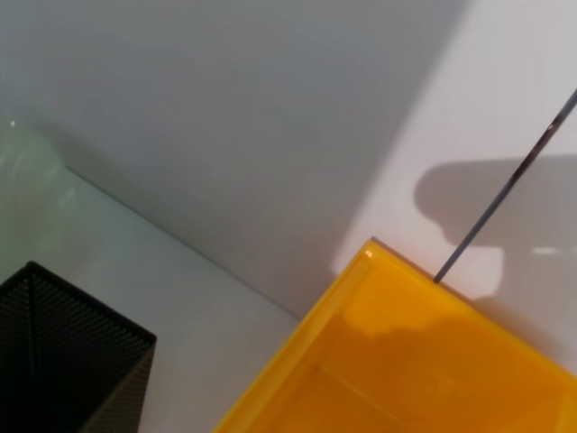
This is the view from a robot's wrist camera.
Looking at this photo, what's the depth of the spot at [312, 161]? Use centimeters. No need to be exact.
Around 32 centimeters.
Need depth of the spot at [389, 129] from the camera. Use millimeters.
285 millimeters or so.
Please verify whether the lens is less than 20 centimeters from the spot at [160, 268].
no
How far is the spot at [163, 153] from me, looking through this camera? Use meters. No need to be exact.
It's roughly 0.38 meters from the lens.
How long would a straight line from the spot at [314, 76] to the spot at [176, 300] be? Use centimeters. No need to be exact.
Best guess: 20 centimeters.
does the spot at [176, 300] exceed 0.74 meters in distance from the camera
no
